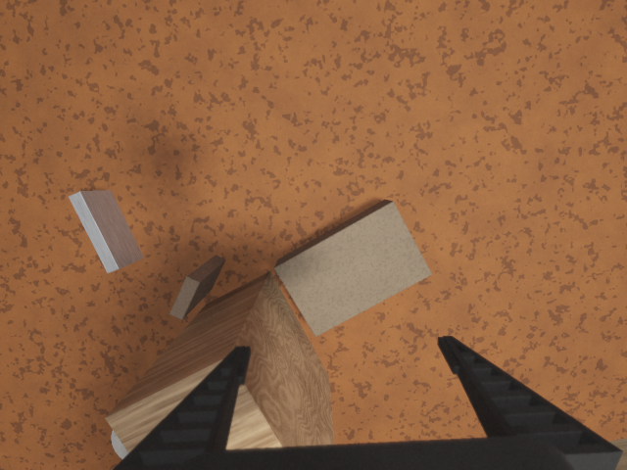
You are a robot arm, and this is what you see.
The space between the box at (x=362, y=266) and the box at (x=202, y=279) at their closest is 0.06 m.
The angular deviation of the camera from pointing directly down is 9°.
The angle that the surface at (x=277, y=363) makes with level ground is 90°.
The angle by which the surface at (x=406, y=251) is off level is 0°.
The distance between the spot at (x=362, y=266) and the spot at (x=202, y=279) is 0.16 m.
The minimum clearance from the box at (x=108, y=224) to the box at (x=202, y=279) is 0.07 m.
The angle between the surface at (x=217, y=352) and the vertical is 0°.
